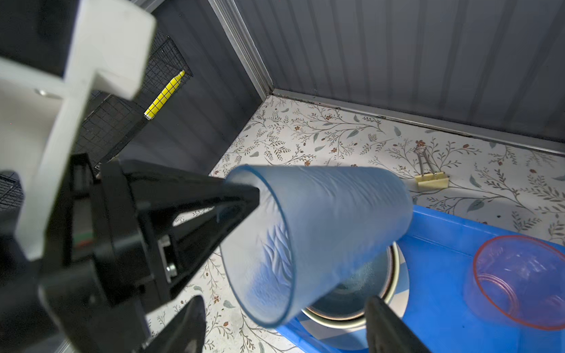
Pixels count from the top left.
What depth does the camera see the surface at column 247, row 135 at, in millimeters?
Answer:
735
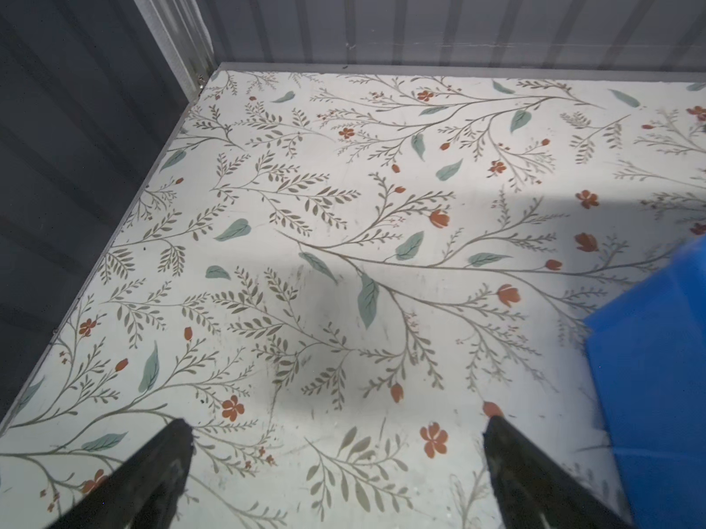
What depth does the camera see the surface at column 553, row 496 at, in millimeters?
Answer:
68
